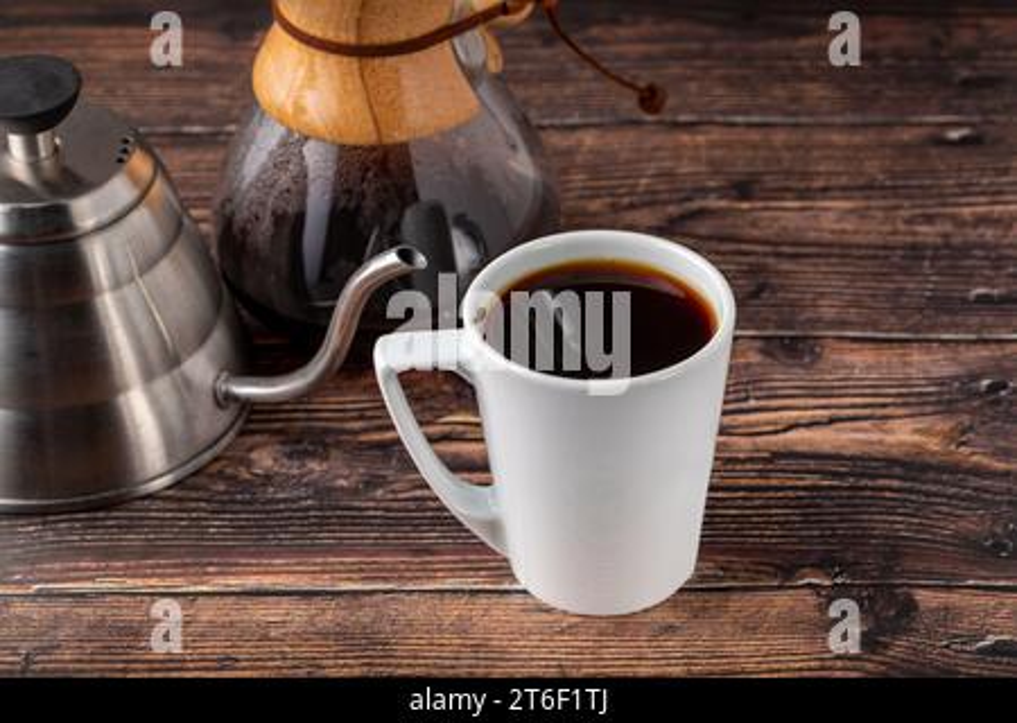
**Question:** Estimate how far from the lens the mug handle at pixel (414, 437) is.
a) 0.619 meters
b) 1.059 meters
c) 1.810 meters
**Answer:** b

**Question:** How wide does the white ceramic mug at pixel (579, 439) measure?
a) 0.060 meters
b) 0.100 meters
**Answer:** b

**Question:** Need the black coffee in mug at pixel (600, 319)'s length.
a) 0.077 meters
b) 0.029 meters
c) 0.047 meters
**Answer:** a

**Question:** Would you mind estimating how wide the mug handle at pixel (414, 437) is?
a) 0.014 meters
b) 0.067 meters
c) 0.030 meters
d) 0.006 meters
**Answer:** c

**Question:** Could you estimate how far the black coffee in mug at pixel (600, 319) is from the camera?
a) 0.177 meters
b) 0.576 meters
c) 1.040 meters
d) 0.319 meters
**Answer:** c

